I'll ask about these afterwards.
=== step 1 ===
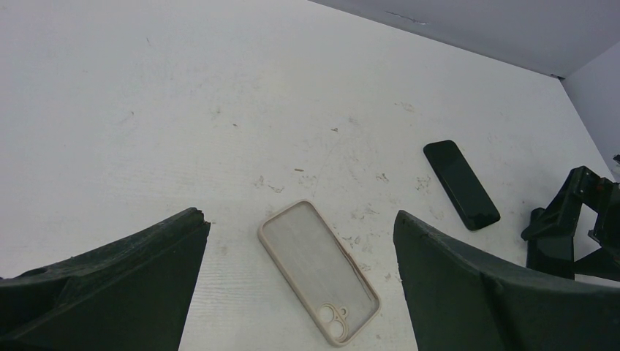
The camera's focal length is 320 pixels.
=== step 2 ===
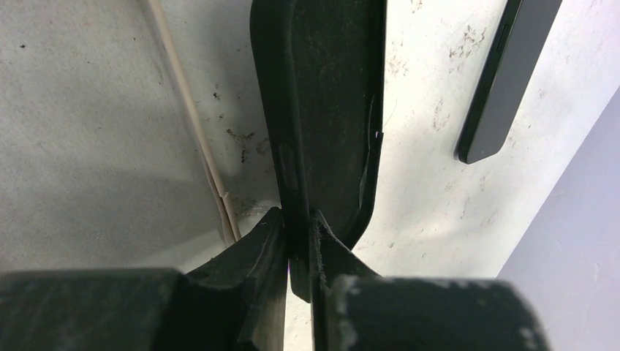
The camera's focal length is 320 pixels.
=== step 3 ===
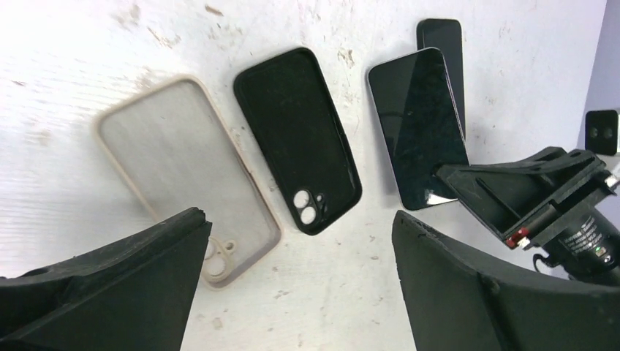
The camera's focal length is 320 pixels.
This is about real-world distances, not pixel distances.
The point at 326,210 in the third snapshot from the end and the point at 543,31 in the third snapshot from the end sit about 27.7 inches from each other.
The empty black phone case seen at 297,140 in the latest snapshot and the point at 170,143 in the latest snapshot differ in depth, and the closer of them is the point at 170,143 in the latest snapshot.
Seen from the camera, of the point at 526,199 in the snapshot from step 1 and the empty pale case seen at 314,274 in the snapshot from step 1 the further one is the point at 526,199 in the snapshot from step 1.
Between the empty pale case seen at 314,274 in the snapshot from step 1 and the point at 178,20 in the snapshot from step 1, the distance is 15.3 inches.
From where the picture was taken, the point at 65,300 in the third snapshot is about 2.5 inches away.
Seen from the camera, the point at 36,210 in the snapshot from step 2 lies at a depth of 3.8 inches.
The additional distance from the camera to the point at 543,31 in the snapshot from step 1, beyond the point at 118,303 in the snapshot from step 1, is 24.5 inches.
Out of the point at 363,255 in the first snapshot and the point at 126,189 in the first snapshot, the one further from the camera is the point at 363,255 in the first snapshot.
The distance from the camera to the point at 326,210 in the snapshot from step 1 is 15.2 inches.
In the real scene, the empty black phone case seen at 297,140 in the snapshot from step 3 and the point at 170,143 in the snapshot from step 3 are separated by 3.9 inches, point to point.
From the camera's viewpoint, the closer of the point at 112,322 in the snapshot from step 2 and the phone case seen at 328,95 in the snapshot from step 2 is the point at 112,322 in the snapshot from step 2.
